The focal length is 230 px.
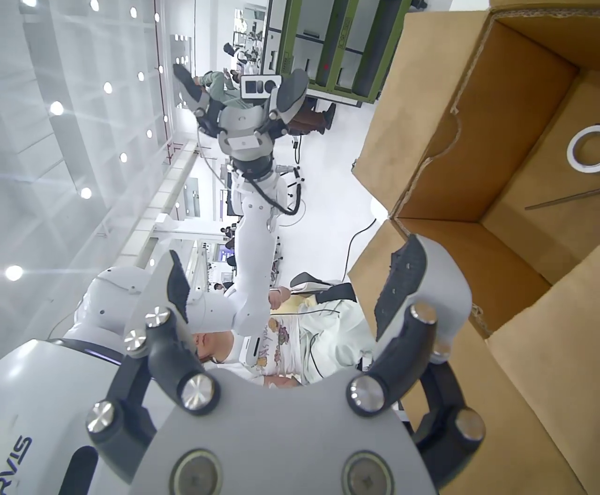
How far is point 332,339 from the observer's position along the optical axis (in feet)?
2.544

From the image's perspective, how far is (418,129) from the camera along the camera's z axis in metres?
0.256

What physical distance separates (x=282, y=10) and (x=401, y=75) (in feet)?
5.438

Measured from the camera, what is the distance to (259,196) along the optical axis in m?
0.387

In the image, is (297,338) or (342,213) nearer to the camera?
(297,338)

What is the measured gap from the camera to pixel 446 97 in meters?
0.220

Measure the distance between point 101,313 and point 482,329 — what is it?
47.5cm

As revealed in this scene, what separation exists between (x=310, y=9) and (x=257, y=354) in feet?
6.795

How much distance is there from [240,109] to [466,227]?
1.192 ft

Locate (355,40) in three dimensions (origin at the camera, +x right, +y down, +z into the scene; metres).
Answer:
(0.475, -1.464, 1.523)

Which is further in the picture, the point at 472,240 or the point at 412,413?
the point at 472,240

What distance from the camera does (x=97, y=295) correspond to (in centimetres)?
33.2

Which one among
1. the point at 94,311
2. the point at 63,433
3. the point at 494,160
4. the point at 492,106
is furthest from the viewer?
the point at 94,311

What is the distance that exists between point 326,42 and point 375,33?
0.355 meters

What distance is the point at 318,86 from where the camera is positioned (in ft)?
4.962

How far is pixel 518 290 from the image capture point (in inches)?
8.81

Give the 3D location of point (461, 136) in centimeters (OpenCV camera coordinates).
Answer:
(20.3, -12.4, 24.8)

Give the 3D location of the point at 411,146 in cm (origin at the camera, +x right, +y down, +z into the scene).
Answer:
(15.1, -11.8, 27.0)

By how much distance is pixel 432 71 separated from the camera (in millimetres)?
229

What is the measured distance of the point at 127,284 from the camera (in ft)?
1.165

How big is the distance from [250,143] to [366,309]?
0.948 feet

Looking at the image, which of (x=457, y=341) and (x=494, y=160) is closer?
(x=457, y=341)

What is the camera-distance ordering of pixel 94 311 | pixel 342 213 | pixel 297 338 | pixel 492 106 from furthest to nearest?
pixel 342 213 → pixel 297 338 → pixel 94 311 → pixel 492 106
